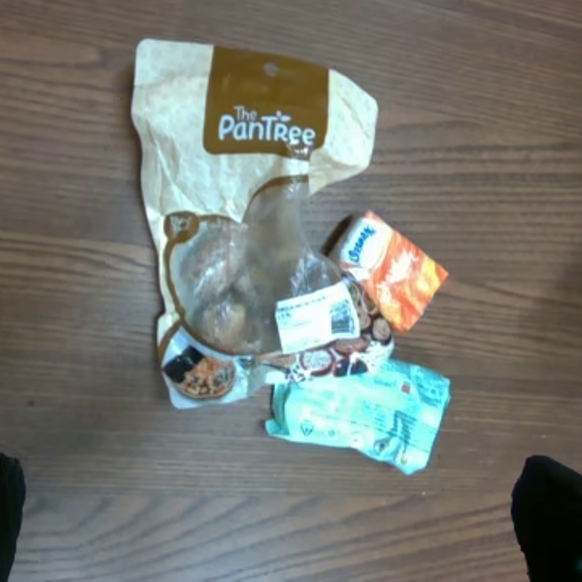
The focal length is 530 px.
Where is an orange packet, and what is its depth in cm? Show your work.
Location: (398, 275)
Opposite edges: (343, 237), (426, 305)
Apparent span = √((426 − 343)² + (305 − 237)²) = 107 px
True span ≈ 7.5 cm
Distance from the camera = focal length × true span / apparent span = 530 × 7.5 / 107 = 37.1 cm
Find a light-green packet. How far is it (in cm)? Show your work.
Location: (374, 413)
Opposite edges: (284, 383), (439, 428)
Apparent span = √((439 − 284)² + (428 − 383)²) = 161 px
True span ≈ 10.7 cm
Distance from the camera = focal length × true span / apparent span = 530 × 10.7 / 161 = 35.2 cm
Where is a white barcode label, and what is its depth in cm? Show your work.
Location: (316, 316)
Opposite edges: (278, 327), (355, 308)
Apparent span = √((355 − 278)² + (327 − 308)²) = 79 px
True span ≈ 4.7 cm
Distance from the camera = focal length × true span / apparent span = 530 × 4.7 / 79 = 31.5 cm
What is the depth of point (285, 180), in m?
0.295
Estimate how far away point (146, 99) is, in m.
0.294
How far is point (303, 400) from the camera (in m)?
0.339
